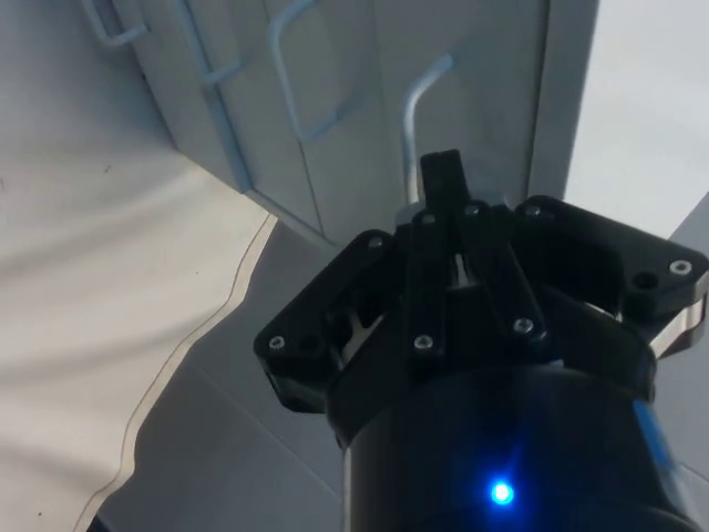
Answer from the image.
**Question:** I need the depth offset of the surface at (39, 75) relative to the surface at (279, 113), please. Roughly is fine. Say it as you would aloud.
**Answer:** six centimetres

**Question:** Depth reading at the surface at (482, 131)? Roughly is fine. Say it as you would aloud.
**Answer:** twenty-seven centimetres

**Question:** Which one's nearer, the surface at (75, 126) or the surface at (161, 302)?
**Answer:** the surface at (75, 126)

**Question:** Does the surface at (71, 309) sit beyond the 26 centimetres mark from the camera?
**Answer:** yes

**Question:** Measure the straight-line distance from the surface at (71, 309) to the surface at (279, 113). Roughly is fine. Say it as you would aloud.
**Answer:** twenty-eight centimetres

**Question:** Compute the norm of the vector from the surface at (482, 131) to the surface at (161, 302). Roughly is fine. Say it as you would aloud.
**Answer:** forty-three centimetres

